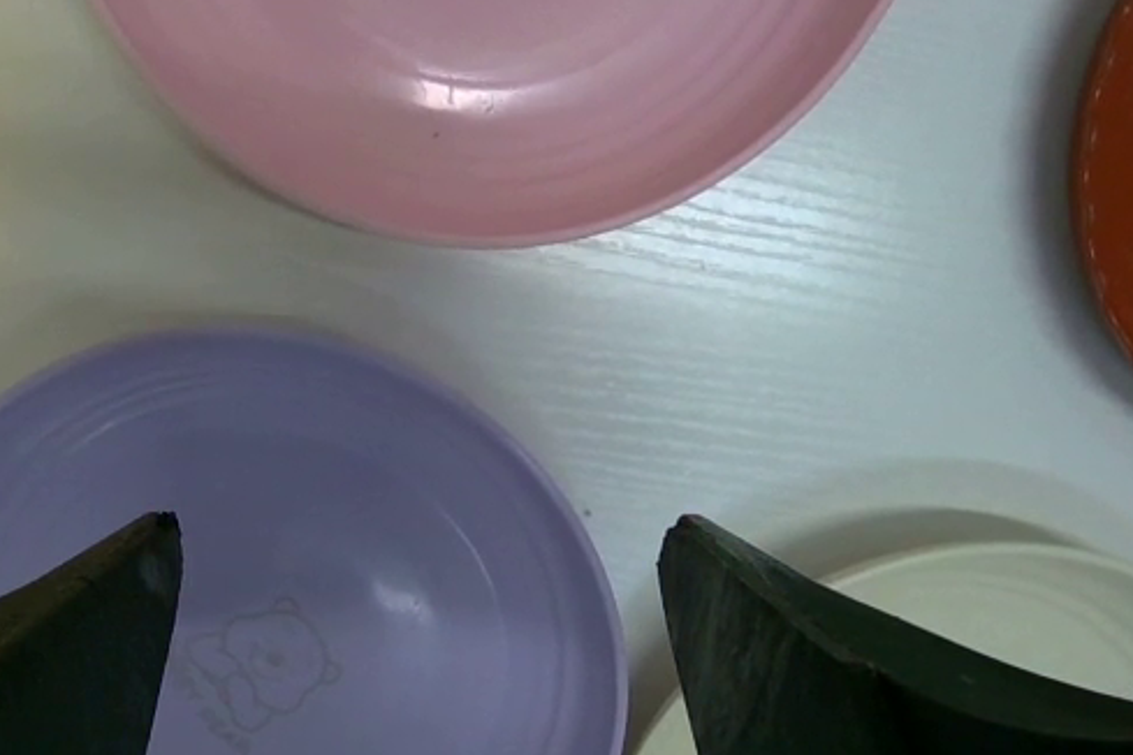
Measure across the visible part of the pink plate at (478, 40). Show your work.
True span: about 16.8 cm
Opposite edges: (123, 39), (865, 39)
Span in the image = 865 - 123 = 742 px
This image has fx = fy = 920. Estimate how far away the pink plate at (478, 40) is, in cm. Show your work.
Depth = focal length * true span / span in the image = 920 * 16.8 / 742 = 20.8 cm
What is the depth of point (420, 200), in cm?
22.5
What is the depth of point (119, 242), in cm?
23.4
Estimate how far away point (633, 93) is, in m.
0.23
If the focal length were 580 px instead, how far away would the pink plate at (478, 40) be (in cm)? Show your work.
Depth = focal length * true span / span in the image = 580 * 16.8 / 742 = 13.1 cm
